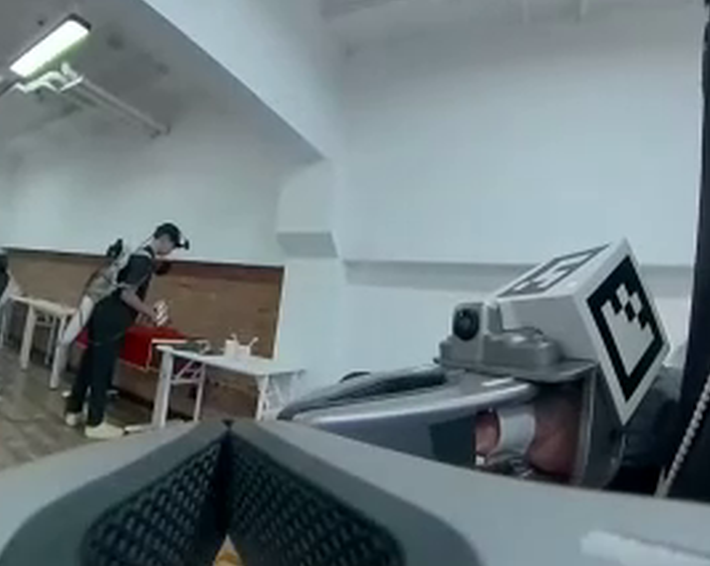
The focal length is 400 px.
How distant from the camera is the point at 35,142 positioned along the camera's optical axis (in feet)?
14.105

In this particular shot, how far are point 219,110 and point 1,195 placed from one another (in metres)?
3.971

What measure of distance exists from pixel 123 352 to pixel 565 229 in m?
3.033

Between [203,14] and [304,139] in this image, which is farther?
[304,139]

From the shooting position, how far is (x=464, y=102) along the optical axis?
99.44 inches

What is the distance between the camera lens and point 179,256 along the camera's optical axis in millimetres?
3296

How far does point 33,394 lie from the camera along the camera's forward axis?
265.0 centimetres

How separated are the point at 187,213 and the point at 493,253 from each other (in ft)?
8.147

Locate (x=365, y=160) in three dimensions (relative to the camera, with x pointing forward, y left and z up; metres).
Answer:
(2.713, -0.095, 0.828)

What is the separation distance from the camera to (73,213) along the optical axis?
152.35 inches

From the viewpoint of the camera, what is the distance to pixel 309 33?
235.1 centimetres

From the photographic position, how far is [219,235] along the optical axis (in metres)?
3.164

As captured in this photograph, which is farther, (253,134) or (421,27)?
(253,134)

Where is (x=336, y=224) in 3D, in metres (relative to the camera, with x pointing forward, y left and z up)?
(2.621, 0.112, 0.378)

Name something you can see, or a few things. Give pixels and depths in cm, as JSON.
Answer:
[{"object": "white table", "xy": [222, 360], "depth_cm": 237.9}]

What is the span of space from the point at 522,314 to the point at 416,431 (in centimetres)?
8.3

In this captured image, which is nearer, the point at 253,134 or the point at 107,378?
the point at 107,378

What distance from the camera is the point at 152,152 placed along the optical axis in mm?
3547
